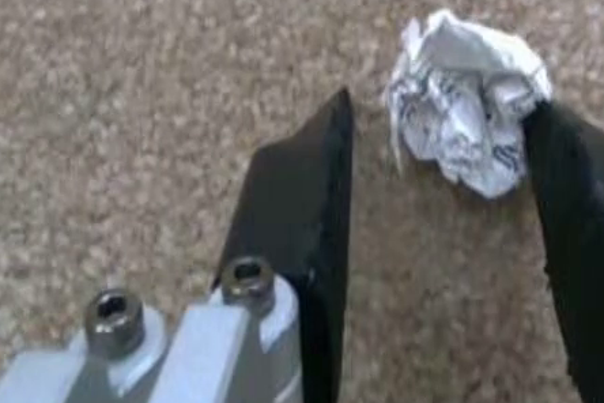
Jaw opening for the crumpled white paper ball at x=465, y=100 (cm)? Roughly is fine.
My estimate is 3 centimetres.
